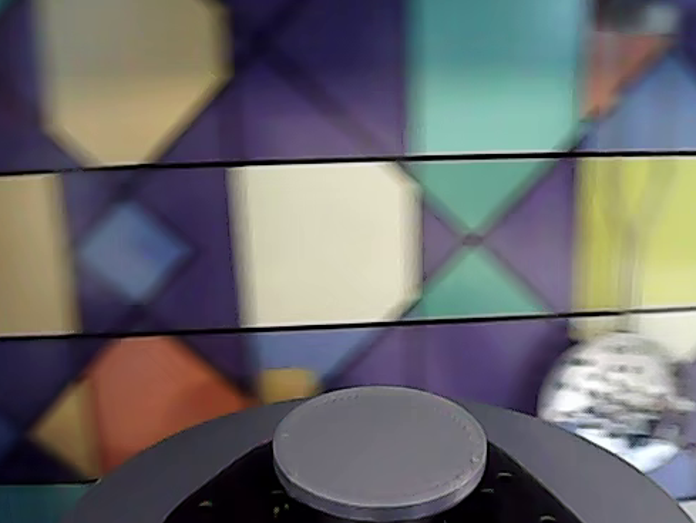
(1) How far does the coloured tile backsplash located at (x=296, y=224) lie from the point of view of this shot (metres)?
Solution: 0.307 m.
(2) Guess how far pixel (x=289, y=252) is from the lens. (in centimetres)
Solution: 31.0 cm.
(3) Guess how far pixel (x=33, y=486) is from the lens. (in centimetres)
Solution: 33.3 cm.
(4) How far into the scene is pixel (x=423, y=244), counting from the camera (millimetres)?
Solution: 314 mm.
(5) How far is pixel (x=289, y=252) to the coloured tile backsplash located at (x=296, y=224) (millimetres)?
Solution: 10 mm.
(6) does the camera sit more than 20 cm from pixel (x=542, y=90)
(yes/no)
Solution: Yes.
